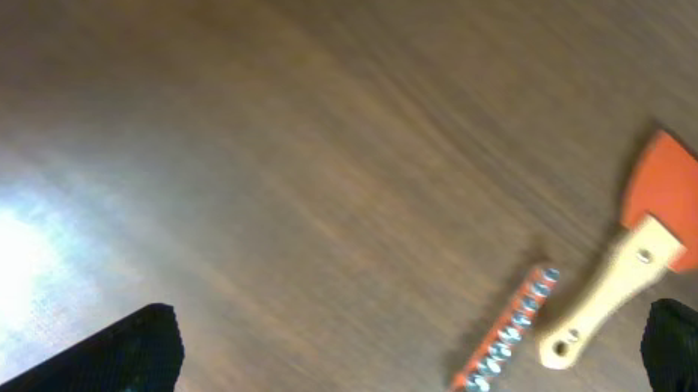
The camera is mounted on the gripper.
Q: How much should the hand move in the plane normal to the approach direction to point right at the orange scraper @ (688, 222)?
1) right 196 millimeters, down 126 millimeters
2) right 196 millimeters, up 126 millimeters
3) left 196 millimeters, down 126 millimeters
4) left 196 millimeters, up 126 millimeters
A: 1) right 196 millimeters, down 126 millimeters
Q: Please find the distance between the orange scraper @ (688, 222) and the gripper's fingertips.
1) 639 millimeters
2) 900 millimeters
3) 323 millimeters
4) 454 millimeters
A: 3) 323 millimeters
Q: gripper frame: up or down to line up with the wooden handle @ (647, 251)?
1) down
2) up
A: 1) down
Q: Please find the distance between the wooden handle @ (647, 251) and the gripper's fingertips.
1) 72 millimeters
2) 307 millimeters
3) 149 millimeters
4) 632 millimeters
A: 2) 307 millimeters
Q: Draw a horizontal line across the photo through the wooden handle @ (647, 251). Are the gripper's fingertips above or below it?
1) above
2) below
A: 2) below
